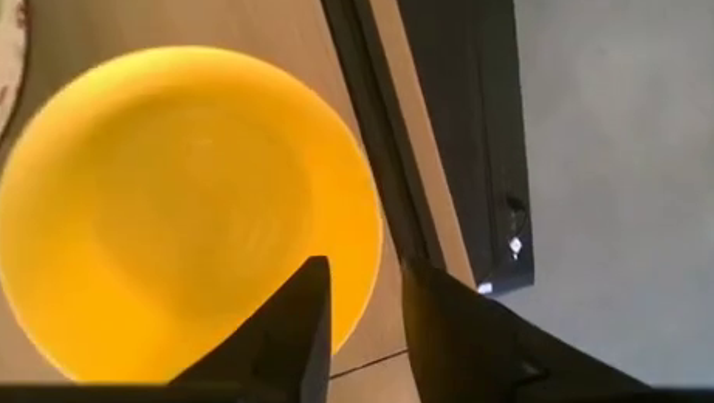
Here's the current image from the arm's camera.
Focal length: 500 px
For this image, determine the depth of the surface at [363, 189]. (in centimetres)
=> Around 19.5 cm
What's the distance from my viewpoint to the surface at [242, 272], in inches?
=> Around 8.5 in
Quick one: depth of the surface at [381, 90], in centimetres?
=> Around 23.2 cm
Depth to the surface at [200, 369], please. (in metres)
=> Around 0.059 m
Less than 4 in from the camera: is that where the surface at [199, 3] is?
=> No
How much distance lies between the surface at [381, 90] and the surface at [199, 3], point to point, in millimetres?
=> Around 87 mm
